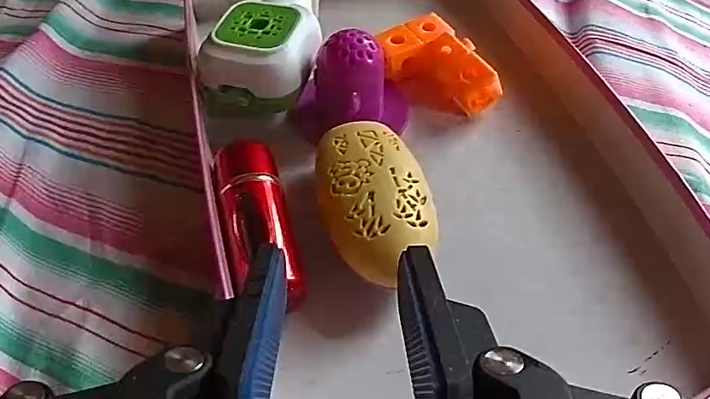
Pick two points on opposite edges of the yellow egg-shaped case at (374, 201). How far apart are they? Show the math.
True size: about 4.2 cm
Edges: (324, 225), (425, 179)
Apparent size = sqrt((425 - 324)^2 + (225 - 179)^2) = 111 px
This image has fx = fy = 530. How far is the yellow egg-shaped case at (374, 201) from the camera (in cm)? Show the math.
Depth = focal length * true size / apparent size = 530 * 4.2 / 111 = 20.1 cm
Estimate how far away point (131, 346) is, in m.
0.171
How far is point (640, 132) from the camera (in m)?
0.214
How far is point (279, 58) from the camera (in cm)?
22.4
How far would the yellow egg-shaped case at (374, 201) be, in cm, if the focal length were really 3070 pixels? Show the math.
Depth = focal length * true size / apparent size = 3070 * 4.2 / 111 = 116.2 cm
